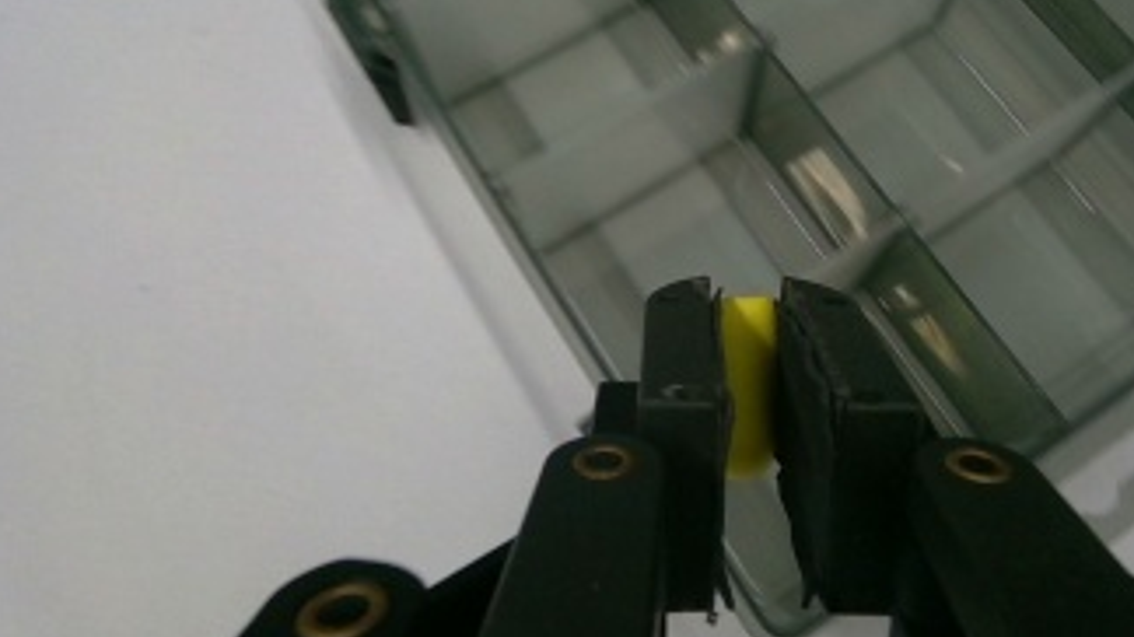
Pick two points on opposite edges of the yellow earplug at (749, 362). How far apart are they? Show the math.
Real span ≈ 2.1 cm
Opposite edges: (749, 299), (749, 477)
Span in pixels = 477 − 299 = 178 px
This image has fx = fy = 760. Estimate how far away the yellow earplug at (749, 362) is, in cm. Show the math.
Distance = focal length × real span ÷ span in pixels = 760 × 2.1 ÷ 178 = 9.0 cm
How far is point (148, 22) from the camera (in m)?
0.208
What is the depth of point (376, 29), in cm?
16.5
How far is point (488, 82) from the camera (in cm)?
19.8
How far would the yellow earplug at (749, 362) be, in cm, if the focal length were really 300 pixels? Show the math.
Distance = focal length × real span ÷ span in pixels = 300 × 2.1 ÷ 178 = 3.5 cm
